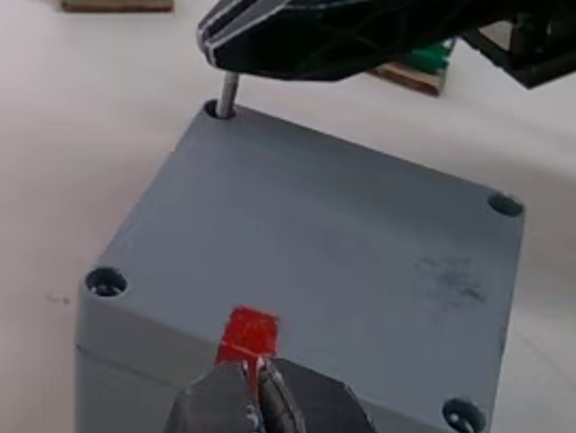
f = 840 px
[request] What's the distance to the spot at pixel (408, 431) from the camera position in m? Answer in a sentence.
[reply] Relative to the camera, the spot at pixel (408, 431) sits at a depth of 0.146 m.
[request] i need the depth for the thin metal screw at (227, 99)
In m, please. Answer in a sentence.
[reply] The distance between the lens and the thin metal screw at (227, 99) is 0.196 m.
[request] Please tell me the depth of the spot at pixel (242, 408) as seen from the camera. In m, please. Answer in a sentence.
[reply] The distance between the camera and the spot at pixel (242, 408) comes out to 0.079 m.
[request] Please tell me the depth of the spot at pixel (246, 312) as seen from the camera. In m, please. Answer in a sentence.
[reply] Relative to the camera, the spot at pixel (246, 312) sits at a depth of 0.153 m.
